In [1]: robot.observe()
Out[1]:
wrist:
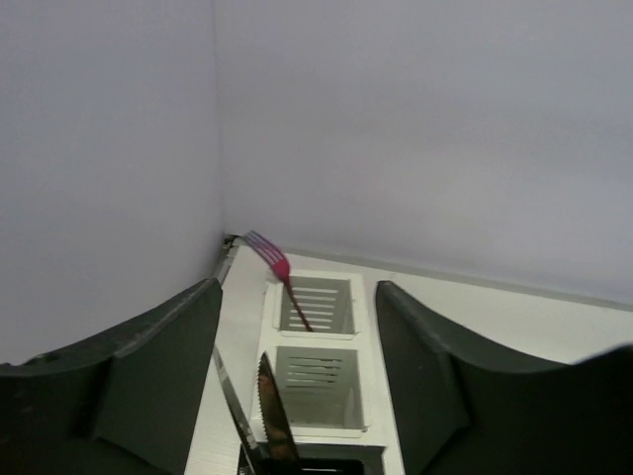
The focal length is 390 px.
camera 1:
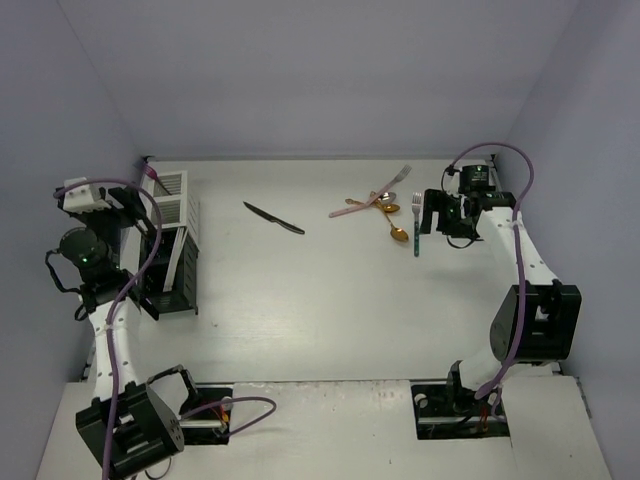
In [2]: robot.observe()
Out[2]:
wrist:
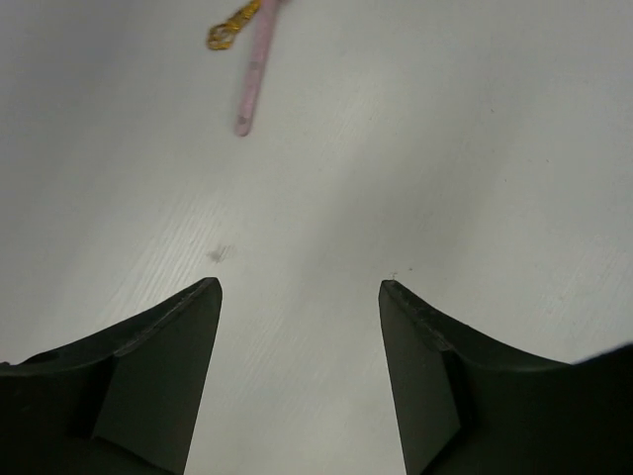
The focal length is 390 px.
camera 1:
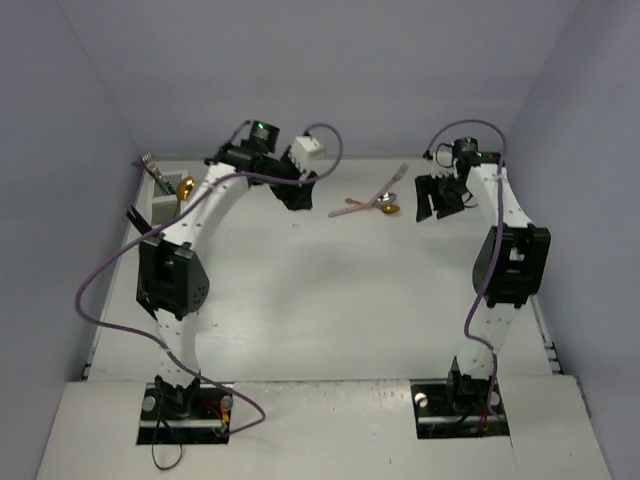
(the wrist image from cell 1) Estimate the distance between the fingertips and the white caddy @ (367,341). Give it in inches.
Around 9.2 inches to the white caddy @ (367,341).
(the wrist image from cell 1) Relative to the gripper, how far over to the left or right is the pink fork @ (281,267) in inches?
1.1 inches to the left, more or less.
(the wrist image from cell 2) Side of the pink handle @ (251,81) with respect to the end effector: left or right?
Left.
